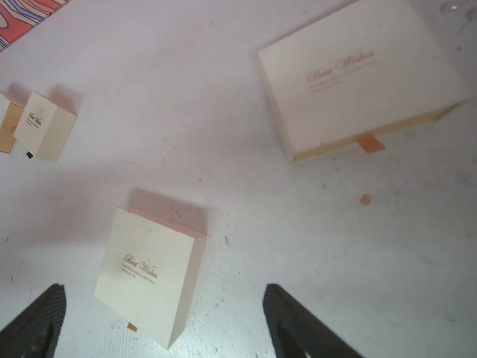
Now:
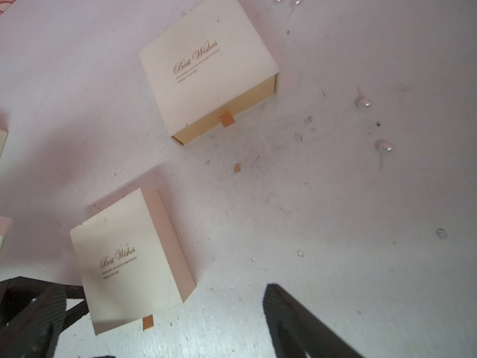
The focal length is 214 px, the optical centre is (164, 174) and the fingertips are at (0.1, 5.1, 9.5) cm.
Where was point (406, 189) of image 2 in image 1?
out of view
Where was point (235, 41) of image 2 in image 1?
[404, 56]
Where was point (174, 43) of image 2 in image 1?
[311, 45]
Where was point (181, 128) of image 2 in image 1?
[313, 146]
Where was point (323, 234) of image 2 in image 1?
out of view
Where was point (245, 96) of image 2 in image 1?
[405, 121]
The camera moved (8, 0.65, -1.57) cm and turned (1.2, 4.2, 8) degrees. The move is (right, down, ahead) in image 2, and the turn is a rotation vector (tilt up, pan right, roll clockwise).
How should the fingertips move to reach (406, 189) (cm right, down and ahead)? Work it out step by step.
In image 1: out of view, so can't triangulate
Depth by eye ≈ 14.6 cm
Right of the camera ≈ 16.6 cm
Down from the camera ≈ 0.9 cm
Offset = (right, down, depth) − fingertips = (16.6, 0.9, 14.6) − (0.1, 5.1, 9.5) = (16.5, -4.2, 5.1) cm
If I closed now, would that point be between the fingertips? no
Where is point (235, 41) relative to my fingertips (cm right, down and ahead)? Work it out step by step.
In image 1: (404, 56)
Lens distortion: small
With the camera's turn undone = (404, 56) rotated by (-1.2, -4.2, -8) degrees = (352, 41)
Disparity in x = 352 − 235 = 117 px
Pixels from centre = 352 − 164 = 188 px
Depth = (focal length × move right − pixels from centre × move ahead) ÷ disparity = (214 × 8 − 188 × (-1.57)) ÷ 117 = (1712 − (-295.16)) ÷ 117 = 2007.16 ÷ 117 = 17.2 cm
Right of the camera ≈ 5.7 cm
Down from the camera ≈ -10.0 cm
Offset = (right, down, depth) − fingertips = (5.7, -10.0, 17.2) − (0.1, 5.1, 9.5) = (5.6, -15.1, 7.7) cm
If I closed now, would that point be between the fingertips? no
